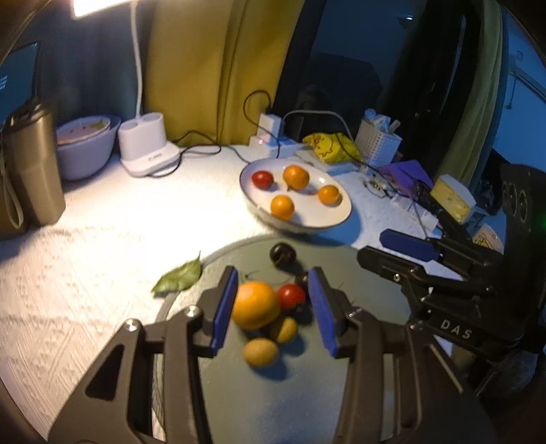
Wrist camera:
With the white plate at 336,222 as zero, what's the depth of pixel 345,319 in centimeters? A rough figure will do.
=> -21 cm
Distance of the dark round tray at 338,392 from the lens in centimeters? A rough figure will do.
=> 13 cm
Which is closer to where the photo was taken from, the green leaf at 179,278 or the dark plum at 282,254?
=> the green leaf
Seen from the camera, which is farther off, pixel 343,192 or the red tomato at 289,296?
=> pixel 343,192
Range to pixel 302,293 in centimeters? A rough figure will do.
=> 18 cm
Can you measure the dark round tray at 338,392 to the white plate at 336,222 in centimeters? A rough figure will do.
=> 22 cm
